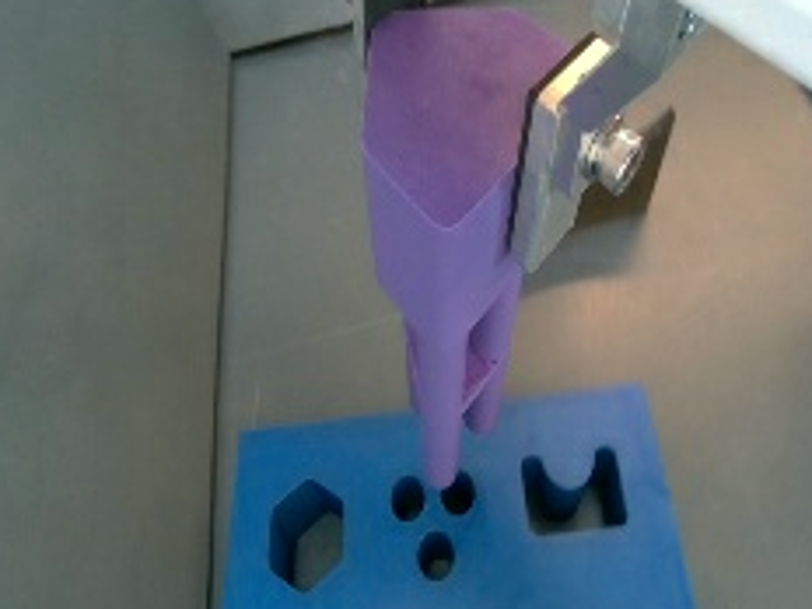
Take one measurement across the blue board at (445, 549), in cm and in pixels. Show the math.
True span ~ 22.7 cm
Endpoints: (232, 549), (680, 549)
Span in the image = 680 - 232 = 448 px
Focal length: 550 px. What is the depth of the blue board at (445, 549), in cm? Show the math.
Distance from the camera = focal length * true span / span in the image = 550 * 22.7 / 448 = 27.9 cm
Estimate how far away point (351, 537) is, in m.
0.283
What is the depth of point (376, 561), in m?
0.278
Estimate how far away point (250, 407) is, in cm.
37.4
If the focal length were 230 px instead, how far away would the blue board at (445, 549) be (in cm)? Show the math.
Distance from the camera = focal length * true span / span in the image = 230 * 22.7 / 448 = 11.7 cm
